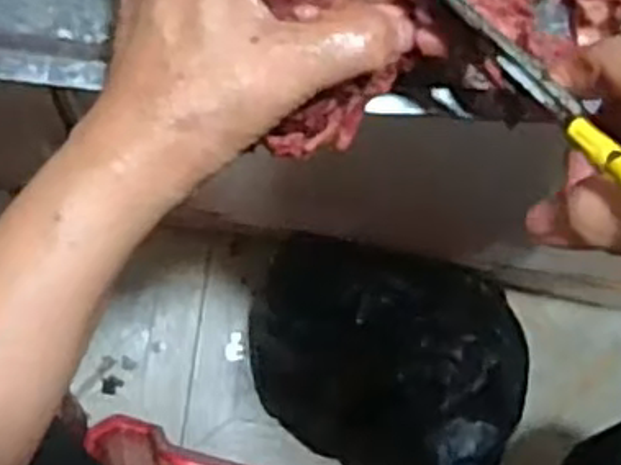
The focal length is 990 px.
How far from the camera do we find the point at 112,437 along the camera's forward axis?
1029mm

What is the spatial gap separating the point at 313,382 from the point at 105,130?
0.728m

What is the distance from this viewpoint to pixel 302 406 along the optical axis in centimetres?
104.5

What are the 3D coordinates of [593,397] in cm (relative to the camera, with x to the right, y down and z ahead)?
(34.6, 20.4, 122.2)

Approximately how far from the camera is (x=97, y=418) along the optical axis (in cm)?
108.3

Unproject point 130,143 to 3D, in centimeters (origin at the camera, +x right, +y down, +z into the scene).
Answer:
(-6.1, -3.0, 32.8)

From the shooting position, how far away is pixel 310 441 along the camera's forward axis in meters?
1.064

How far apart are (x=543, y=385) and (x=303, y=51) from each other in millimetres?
912

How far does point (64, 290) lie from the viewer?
324 mm

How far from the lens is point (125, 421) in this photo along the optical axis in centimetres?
107.5

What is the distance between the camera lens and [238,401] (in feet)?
3.680

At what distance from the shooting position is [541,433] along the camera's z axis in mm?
1170

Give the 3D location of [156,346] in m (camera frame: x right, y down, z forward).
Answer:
(-0.177, 0.131, 1.115)

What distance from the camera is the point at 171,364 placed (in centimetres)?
111.1
